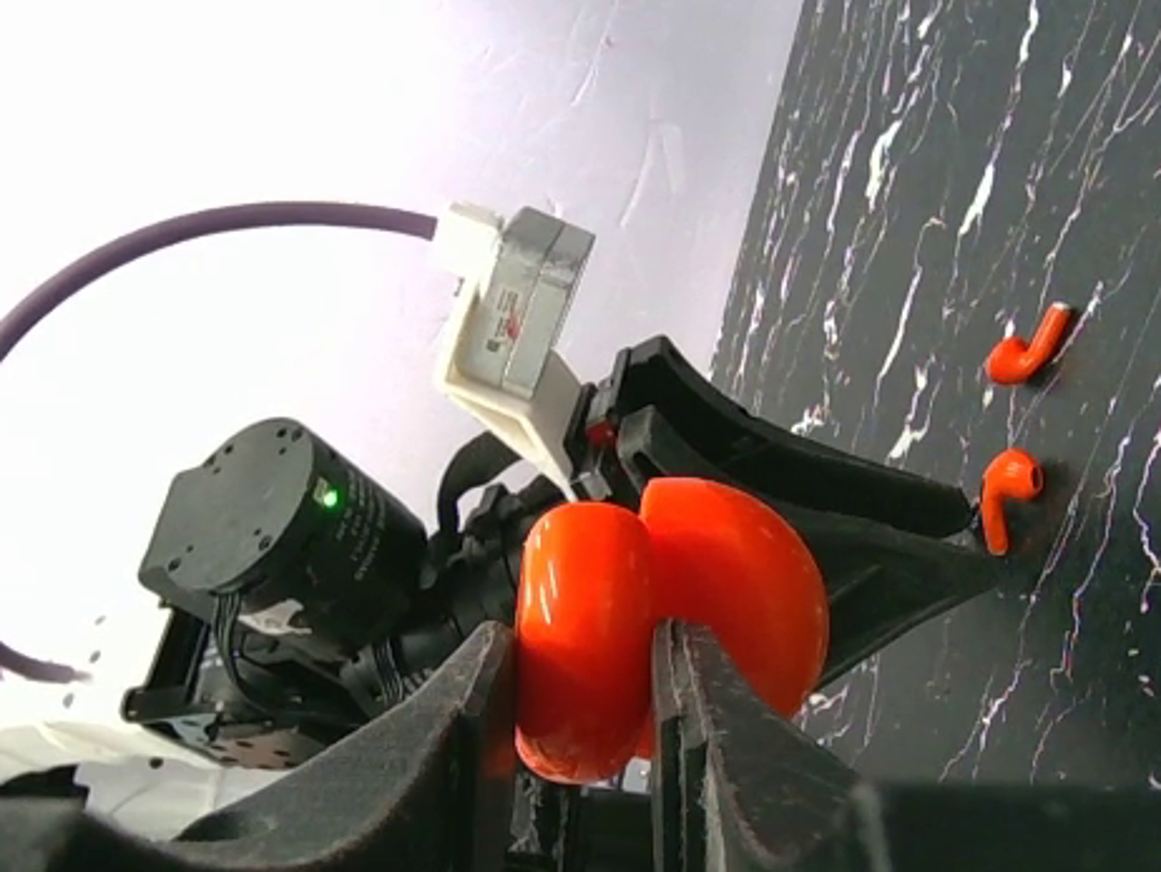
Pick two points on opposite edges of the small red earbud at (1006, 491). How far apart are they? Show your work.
Real size ≈ 2.8 cm
Edges: (983, 535), (1026, 456)
Size in pixels = √((1026 - 983)² + (535 - 456)²) = 90 px
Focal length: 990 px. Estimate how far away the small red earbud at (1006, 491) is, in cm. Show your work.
Depth = focal length · real size / size in pixels = 990 · 2.8 / 90 = 30.8 cm
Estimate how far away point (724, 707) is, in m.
0.104
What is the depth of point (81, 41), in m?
0.673
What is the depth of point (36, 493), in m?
0.785
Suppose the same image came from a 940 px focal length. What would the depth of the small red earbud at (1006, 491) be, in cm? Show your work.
Depth = focal length · real size / size in pixels = 940 · 2.8 / 90 = 29.2 cm
